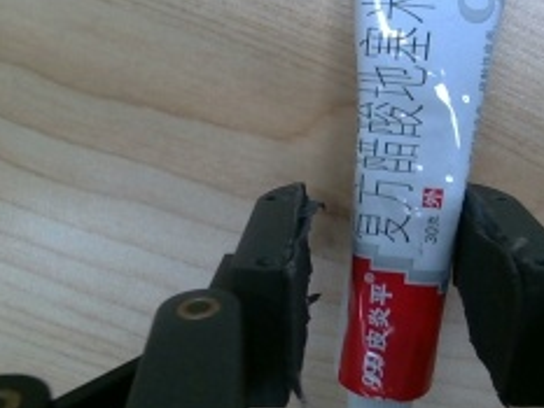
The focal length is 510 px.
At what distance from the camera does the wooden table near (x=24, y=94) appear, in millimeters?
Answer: 113
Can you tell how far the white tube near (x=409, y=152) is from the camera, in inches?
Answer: 3
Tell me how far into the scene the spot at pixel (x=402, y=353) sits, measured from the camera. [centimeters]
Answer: 8
